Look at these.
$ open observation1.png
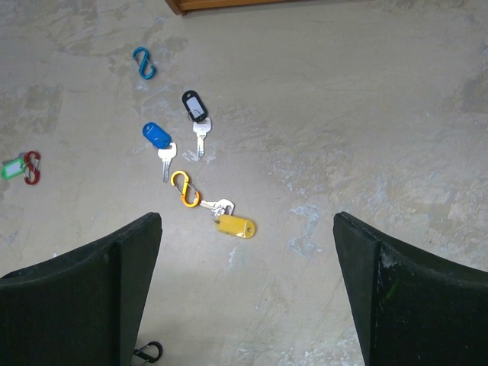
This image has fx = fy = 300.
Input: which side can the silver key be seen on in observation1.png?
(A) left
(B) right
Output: A
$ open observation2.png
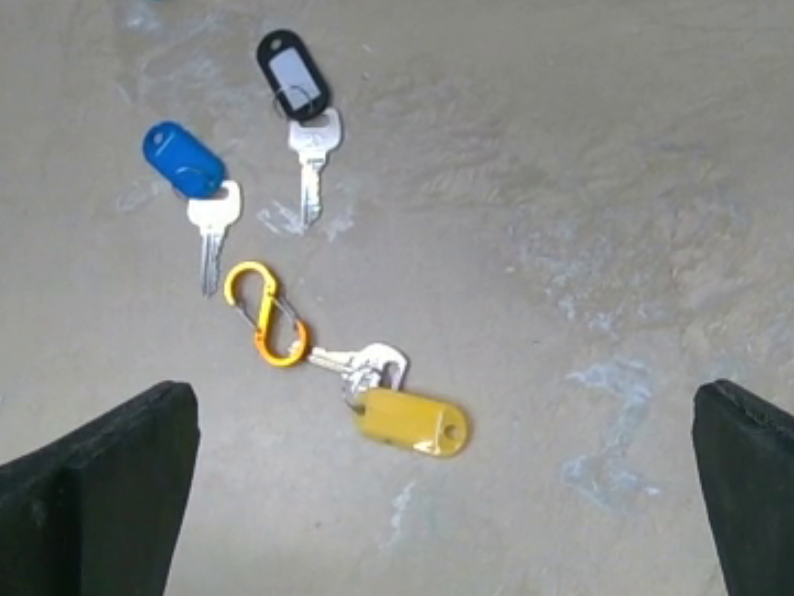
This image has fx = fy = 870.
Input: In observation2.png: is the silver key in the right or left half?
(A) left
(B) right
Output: A
